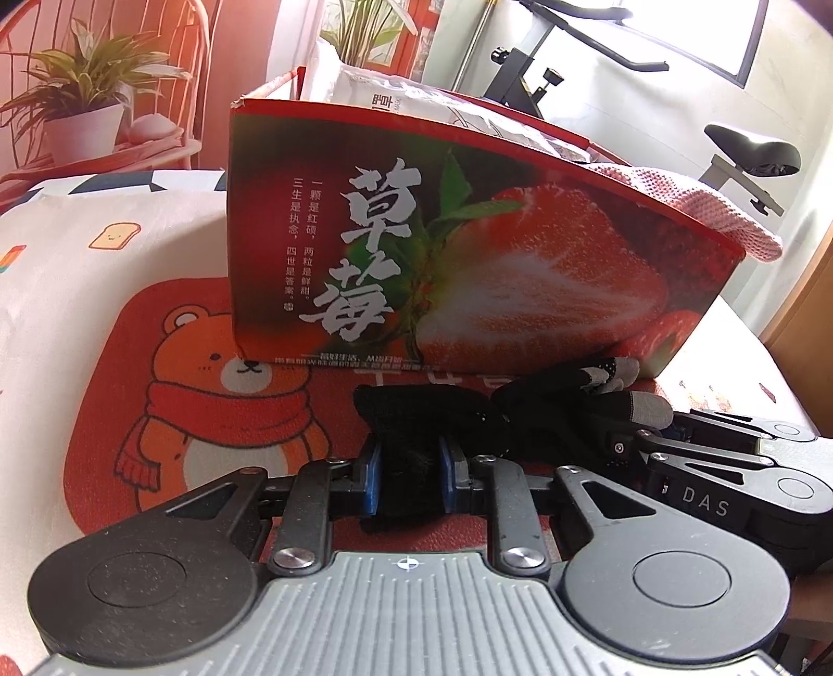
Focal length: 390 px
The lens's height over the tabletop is 15.2 centimeters.
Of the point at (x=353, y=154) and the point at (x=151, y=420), the point at (x=151, y=420) is lower.
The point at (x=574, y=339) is 3.6 centimeters above the tabletop.
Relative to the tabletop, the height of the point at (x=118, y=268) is 0.0 centimeters.
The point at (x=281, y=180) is 10.0 centimeters above the tabletop.
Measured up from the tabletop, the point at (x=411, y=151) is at 11.8 centimeters.
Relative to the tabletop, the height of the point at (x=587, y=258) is 8.8 centimeters.
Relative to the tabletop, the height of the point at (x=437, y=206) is 9.7 centimeters.
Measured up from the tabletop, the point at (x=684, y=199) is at 13.6 centimeters.
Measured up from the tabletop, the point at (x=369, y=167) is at 10.9 centimeters.
